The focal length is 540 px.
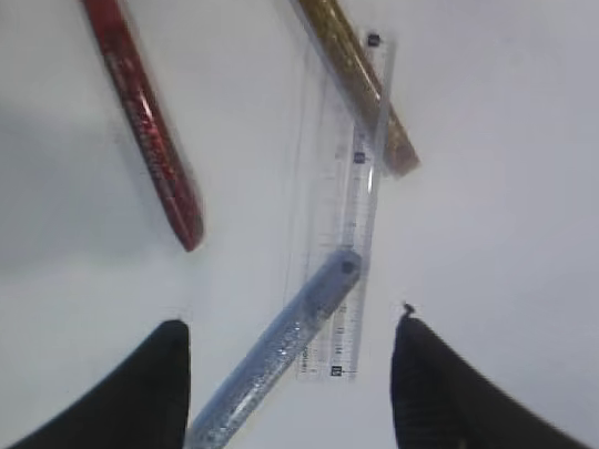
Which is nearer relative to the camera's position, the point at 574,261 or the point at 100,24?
the point at 100,24

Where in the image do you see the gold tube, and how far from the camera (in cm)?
(354, 60), 23.5 cm

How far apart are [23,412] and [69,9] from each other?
18.5 cm

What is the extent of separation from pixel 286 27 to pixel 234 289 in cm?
12.3

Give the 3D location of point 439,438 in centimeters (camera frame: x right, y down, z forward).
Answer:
(2.3, 3.5, 9.2)

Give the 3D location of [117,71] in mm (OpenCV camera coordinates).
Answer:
(-76, -64, 225)

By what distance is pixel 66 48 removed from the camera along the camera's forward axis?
23.2cm

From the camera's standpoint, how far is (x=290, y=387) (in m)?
0.27

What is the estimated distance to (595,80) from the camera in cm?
26.3

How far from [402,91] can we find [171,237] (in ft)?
0.41

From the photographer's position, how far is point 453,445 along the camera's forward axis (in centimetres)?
8.6

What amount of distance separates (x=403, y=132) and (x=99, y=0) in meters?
0.14

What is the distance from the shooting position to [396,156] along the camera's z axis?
249 mm

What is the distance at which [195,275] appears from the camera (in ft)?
0.84

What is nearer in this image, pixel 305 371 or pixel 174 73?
pixel 174 73

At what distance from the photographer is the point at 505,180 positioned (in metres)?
0.27

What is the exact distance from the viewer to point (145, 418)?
0.286 feet

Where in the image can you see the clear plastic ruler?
(354, 222)

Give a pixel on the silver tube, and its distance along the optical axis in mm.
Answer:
[272, 359], 259 mm

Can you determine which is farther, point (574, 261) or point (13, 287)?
point (574, 261)
